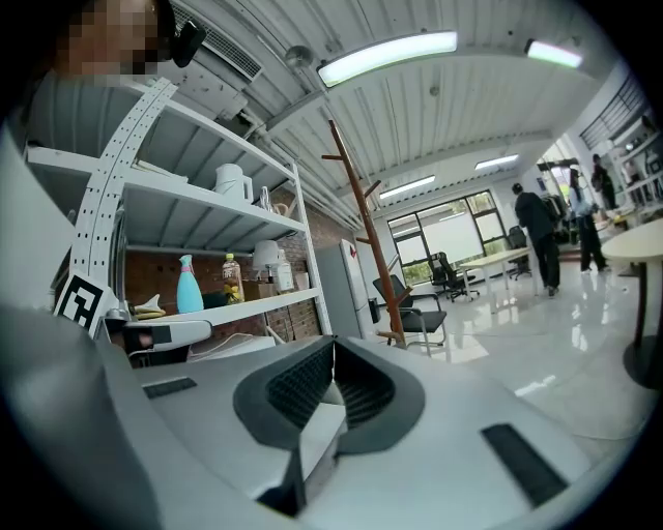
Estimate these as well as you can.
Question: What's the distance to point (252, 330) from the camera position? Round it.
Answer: Looks like 112 cm.

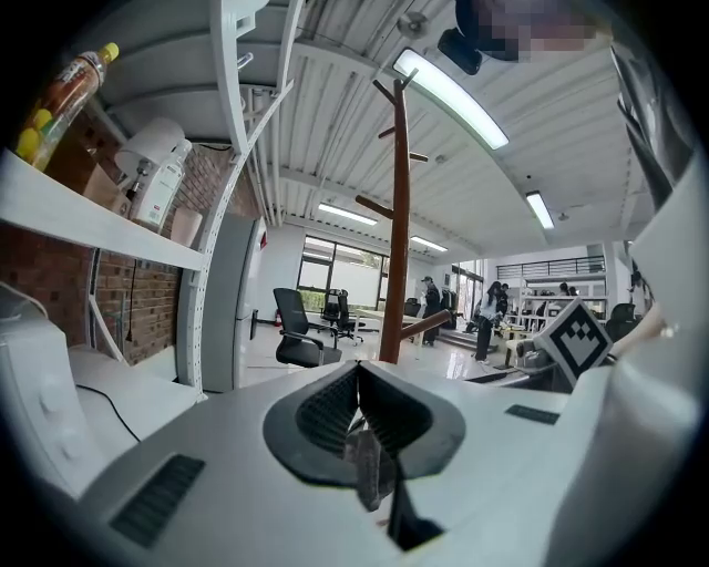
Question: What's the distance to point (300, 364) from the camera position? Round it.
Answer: Looks like 115 cm.

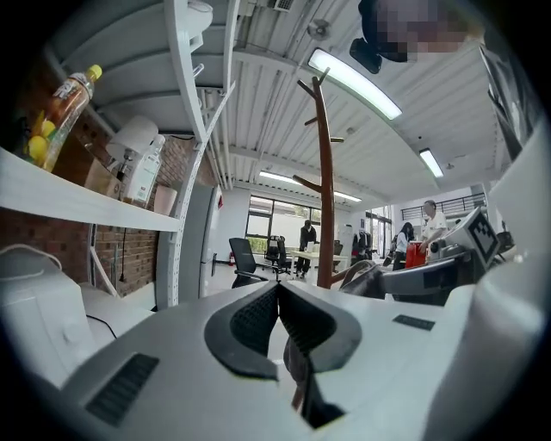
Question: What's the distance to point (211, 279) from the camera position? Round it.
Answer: Looks like 234 cm.

